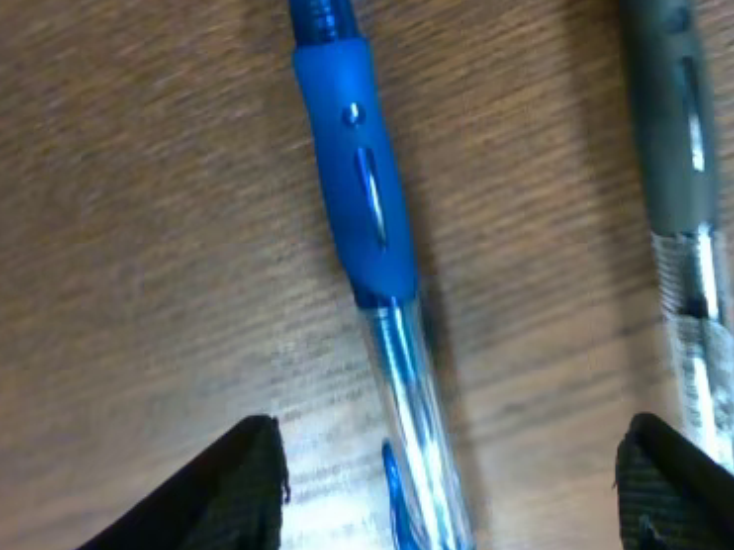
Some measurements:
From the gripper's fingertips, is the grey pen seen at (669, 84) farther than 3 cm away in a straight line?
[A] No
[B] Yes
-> B
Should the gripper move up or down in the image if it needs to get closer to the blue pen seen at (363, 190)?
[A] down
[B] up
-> B
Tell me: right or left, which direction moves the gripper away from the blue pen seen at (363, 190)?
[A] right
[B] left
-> A
